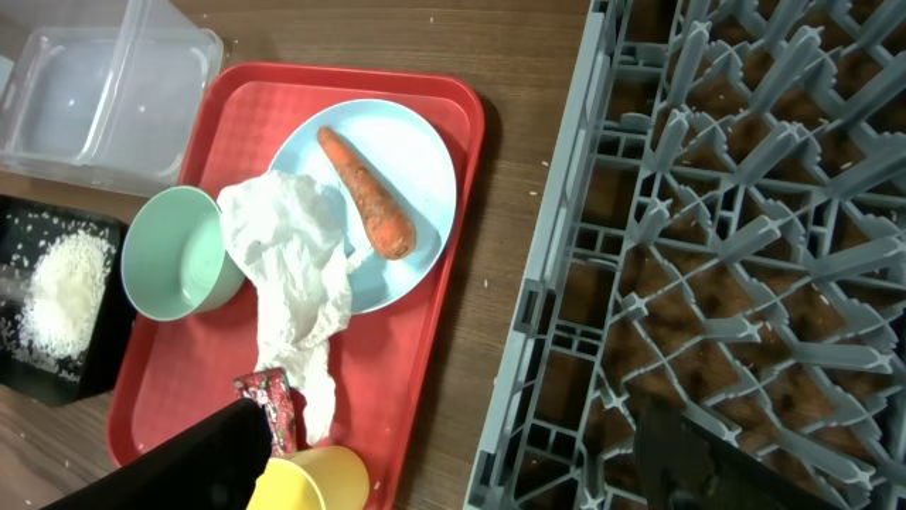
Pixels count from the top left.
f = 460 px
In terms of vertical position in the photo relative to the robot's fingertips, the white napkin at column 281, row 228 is further up.
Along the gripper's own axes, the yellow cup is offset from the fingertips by 8.5 cm left, 18.0 cm down and 13.2 cm forward.
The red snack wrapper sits 33.8 cm from the gripper's fingertips.
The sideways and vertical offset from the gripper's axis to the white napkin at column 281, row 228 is 13.2 cm left and 5.9 cm down.
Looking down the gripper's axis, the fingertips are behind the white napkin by 26.1 cm.
